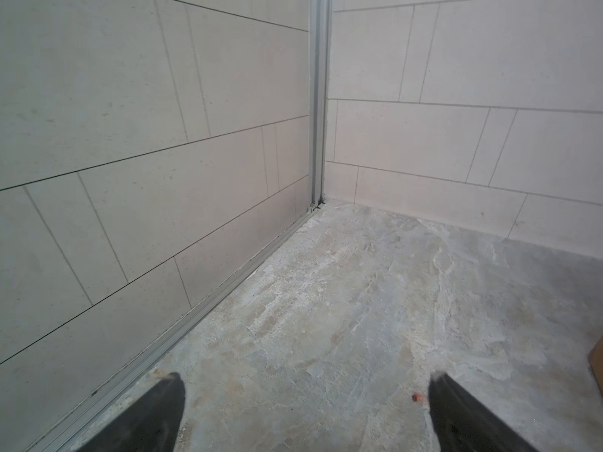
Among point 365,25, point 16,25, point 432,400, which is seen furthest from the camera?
point 365,25

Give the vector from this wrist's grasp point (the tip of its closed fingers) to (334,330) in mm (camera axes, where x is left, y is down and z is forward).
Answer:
(-37, 57, 193)

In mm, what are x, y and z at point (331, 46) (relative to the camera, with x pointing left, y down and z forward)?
(-60, -327, 513)

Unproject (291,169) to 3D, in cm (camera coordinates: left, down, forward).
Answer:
(2.1, -11.0, 54.3)

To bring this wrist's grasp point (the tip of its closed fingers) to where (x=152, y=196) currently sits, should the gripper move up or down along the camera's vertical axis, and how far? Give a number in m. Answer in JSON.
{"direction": "up", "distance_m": 0.088}

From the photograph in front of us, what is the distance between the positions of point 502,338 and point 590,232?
31.8 cm

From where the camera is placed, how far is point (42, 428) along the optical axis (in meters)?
0.229

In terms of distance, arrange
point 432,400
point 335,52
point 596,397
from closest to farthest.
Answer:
point 432,400 < point 596,397 < point 335,52

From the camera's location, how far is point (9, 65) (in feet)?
0.622

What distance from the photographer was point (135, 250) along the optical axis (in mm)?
291

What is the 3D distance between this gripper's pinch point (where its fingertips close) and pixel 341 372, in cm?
17.6

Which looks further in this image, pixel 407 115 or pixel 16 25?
pixel 407 115

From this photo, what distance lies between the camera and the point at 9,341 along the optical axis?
207mm

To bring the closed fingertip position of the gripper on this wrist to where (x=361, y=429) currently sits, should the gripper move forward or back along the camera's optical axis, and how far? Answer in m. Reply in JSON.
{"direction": "forward", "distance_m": 0.109}

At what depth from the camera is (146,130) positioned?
0.279 metres

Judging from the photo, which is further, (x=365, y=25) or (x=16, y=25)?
(x=365, y=25)

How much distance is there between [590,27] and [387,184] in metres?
0.331

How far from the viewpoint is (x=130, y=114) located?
26.4 centimetres

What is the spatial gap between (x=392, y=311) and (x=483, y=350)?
98 mm

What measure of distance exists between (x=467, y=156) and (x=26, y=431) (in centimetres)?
67.4

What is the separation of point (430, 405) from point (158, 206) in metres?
0.319

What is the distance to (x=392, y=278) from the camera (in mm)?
358

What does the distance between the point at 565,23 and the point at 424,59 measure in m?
0.174

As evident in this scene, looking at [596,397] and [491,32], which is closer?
[596,397]

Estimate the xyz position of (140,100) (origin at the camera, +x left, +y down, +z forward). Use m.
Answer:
(0.165, -0.120, 0.270)

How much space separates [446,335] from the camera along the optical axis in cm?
27.7

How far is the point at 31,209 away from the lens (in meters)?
0.210
